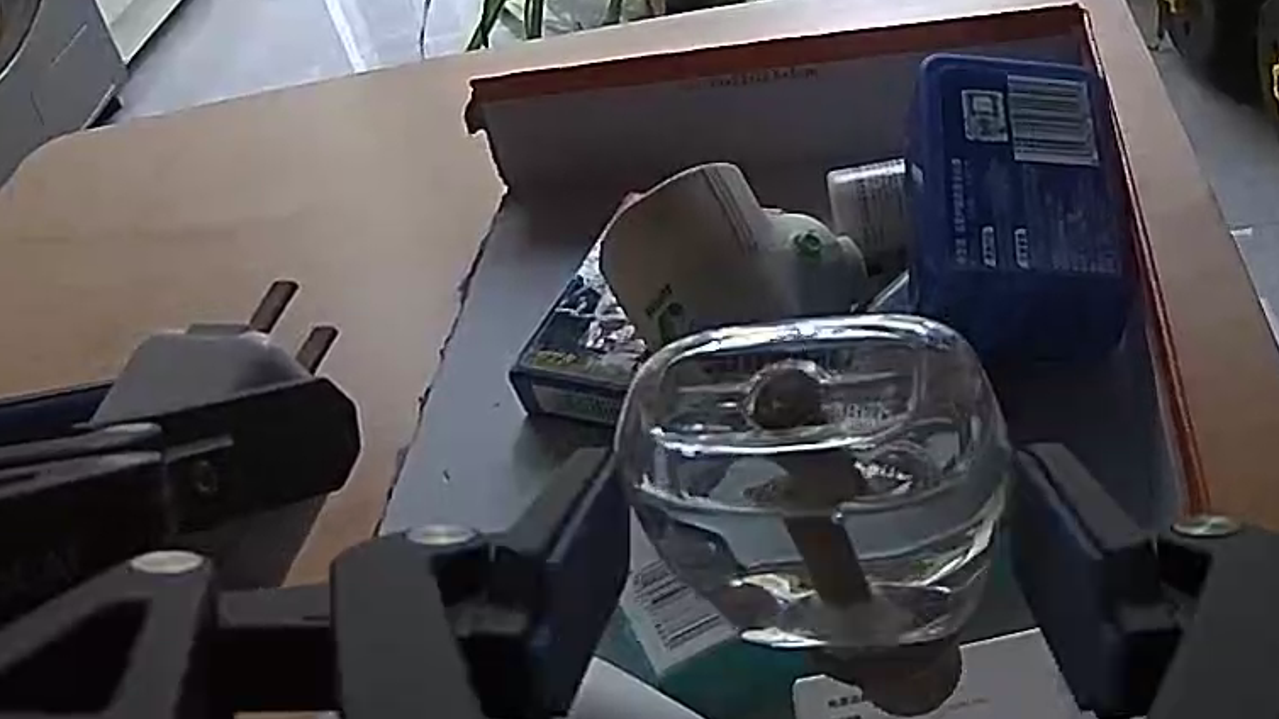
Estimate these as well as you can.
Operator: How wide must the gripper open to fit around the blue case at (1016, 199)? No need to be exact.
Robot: about 6 centimeters
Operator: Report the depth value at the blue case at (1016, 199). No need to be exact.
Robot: about 35 centimeters
